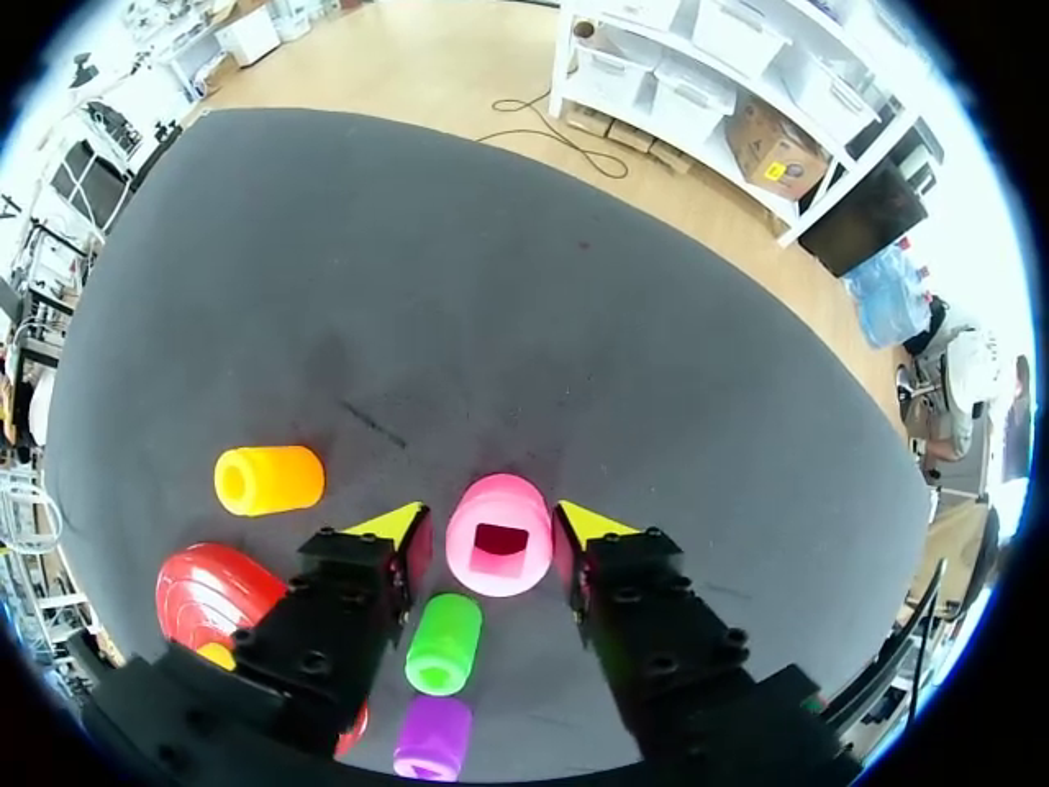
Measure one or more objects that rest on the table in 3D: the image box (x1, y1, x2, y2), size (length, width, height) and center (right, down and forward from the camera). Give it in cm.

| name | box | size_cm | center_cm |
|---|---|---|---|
| orange plastic cup | [215, 446, 325, 516] | [3.4, 2.7, 5.0] | [-11.0, 3.9, 12.1] |

